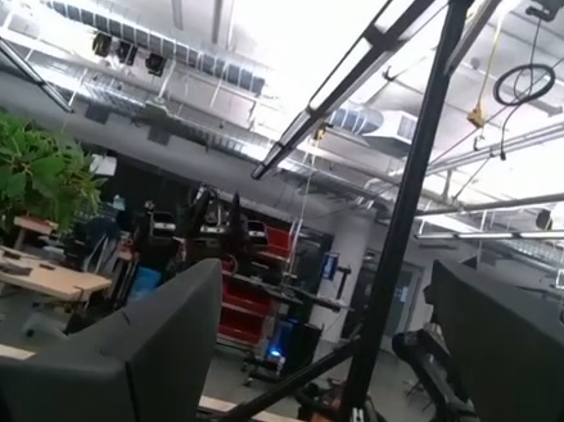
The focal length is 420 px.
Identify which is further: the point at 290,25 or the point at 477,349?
the point at 290,25

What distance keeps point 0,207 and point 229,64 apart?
3.762 metres

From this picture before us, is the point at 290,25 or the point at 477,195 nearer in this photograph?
the point at 290,25

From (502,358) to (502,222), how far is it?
18.702ft

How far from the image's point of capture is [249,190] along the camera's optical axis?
17.549 feet

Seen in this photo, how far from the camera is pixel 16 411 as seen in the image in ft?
0.127

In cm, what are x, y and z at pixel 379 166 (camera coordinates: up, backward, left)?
(55.8, -512.3, -121.2)

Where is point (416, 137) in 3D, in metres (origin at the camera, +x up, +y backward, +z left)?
(0.155, -0.870, -0.286)

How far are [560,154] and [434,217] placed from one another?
1.815 metres

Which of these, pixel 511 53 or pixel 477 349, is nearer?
pixel 477 349

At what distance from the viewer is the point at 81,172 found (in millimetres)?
677

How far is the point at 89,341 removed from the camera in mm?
65

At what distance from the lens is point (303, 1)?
313.5cm

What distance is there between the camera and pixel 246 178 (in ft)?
17.603

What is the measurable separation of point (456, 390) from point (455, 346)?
0.920 m

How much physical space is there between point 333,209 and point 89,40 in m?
3.447

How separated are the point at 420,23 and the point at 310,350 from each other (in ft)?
10.999

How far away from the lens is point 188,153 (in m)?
5.329

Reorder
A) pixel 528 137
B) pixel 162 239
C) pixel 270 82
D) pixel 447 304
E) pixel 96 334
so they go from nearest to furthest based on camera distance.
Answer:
pixel 96 334 < pixel 447 304 < pixel 162 239 < pixel 528 137 < pixel 270 82

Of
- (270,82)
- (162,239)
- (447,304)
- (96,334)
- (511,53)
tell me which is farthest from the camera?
(270,82)

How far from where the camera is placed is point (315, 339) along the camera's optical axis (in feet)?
14.115

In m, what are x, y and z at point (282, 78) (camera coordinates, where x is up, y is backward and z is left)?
(1.329, -4.164, -0.003)

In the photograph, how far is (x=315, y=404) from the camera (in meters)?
2.512
